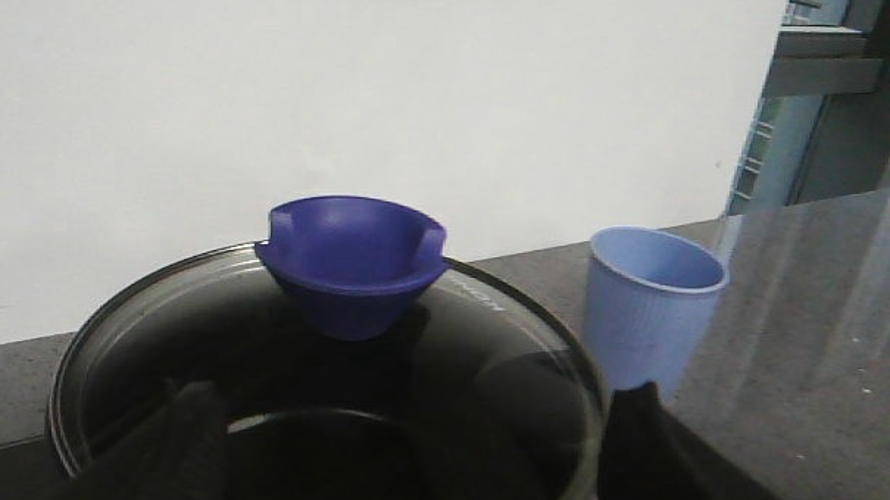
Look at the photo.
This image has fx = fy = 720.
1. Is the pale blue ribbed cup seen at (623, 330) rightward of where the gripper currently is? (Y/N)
Y.
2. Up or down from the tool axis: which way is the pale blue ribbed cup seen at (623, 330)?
Down.
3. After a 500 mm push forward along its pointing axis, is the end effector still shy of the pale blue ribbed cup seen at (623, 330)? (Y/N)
N.
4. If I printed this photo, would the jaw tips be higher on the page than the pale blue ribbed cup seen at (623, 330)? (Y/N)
N.
